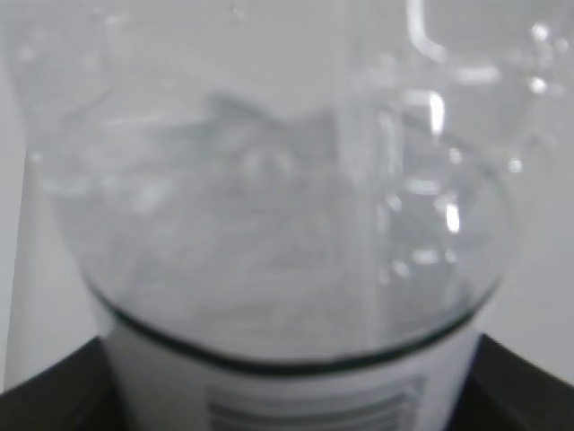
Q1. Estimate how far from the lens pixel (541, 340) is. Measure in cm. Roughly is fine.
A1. about 27 cm

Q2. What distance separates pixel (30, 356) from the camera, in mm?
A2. about 390 mm

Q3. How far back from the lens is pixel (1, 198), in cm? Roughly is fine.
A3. about 44 cm

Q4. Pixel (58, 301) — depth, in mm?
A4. about 414 mm

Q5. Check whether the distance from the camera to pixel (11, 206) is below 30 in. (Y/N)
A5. Y

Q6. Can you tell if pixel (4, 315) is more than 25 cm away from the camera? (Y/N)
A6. Y

